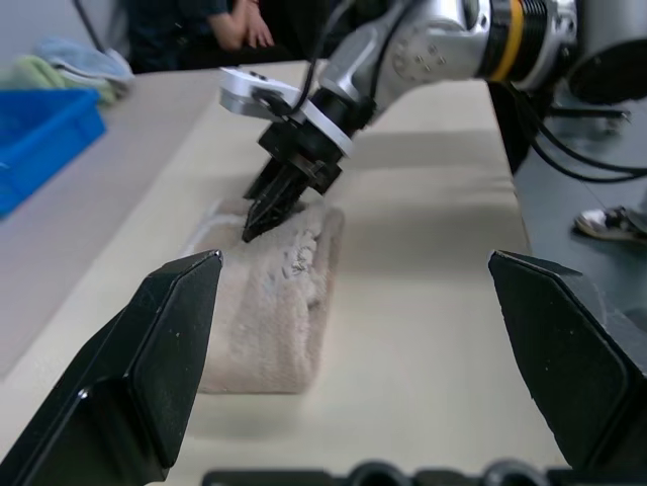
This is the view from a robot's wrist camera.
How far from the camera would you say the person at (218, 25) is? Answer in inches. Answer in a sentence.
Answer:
The camera sees the person at (218, 25) at a depth of 40.5 in.
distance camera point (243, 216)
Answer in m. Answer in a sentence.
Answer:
In this image, the depth of point (243, 216) is roughly 0.364 m.
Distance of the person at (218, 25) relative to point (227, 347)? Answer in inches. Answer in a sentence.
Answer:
Taking depth into account, point (227, 347) and the person at (218, 25) are 40.4 in apart.
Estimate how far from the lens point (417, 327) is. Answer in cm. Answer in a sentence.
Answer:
The range from the camera to point (417, 327) is 26.8 cm.
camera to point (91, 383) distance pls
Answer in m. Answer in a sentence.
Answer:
Along the camera's viewing axis, point (91, 383) is 0.057 m out.
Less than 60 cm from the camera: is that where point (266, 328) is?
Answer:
yep
